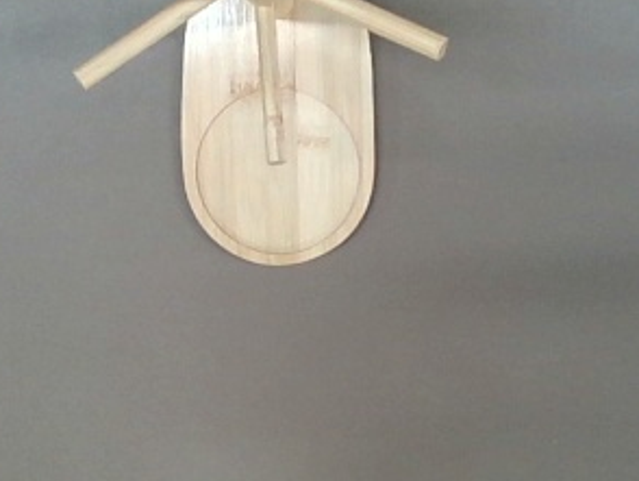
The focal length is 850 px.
Query: please estimate depth for the surface at [259, 466]
Roughly is fine.
Result: 667 mm.
Query: Please determine whether the rack at pixel [270, 114] is closer to the camera than the surface at [298, 25]. (yes/no)
Result: Yes.
Query: How far does the camera sit from the surface at [585, 18]? Roughly is fine.
Result: 597 mm.
Query: Is distance camera to the surface at [44, 57] smaller than 1000 mm? (yes/no)
Result: Yes.
Query: I'd like to know the distance between the surface at [422, 186] and the rack at pixel [270, 114]. Roughly is fine.
Result: 216 mm.
